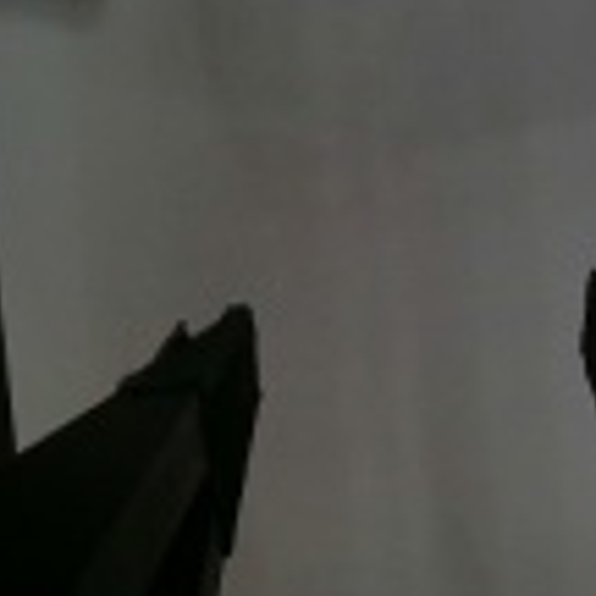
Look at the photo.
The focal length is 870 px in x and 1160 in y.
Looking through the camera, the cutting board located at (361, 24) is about 11 inches away.
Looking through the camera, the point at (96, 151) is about 12 inches away.
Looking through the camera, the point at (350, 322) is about 12 inches away.
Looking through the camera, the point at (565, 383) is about 11 inches away.
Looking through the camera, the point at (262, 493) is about 12 inches away.
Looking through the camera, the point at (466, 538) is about 11 inches away.
